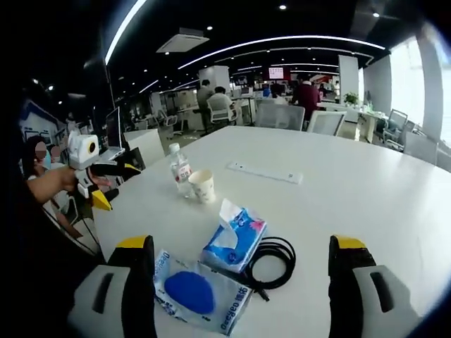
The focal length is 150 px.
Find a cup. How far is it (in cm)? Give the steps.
Location: (201, 179)
Edge pixels: (199, 170), (203, 203)
Size in pixels = √((203 - 199)² + (203 - 170)²) = 33 px
Real size ≈ 10.1 cm
Distance from the camera = focal length × real size / size in pixels = 150 × 10.1 / 33 = 45.9 cm
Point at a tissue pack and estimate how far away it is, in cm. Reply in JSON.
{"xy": [232, 246], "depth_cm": 23.1}
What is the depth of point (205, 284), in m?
0.216
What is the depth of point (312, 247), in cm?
27.1
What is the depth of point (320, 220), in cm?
33.2
